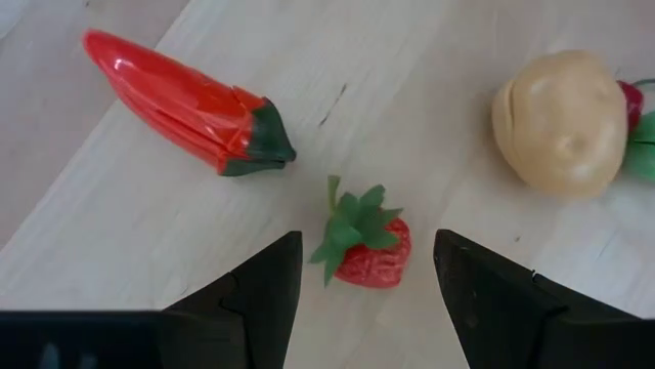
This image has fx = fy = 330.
[INFO] real distance the strawberry near (x=369, y=241) to the red chili near (x=184, y=103): 75 mm.
[INFO] the potato near (x=562, y=121) ↔ point (x=111, y=158) distance: 168 mm.
[INFO] depth at point (x=148, y=66): 106 mm.
[INFO] depth reading for the strawberry near (x=369, y=241): 110 mm.
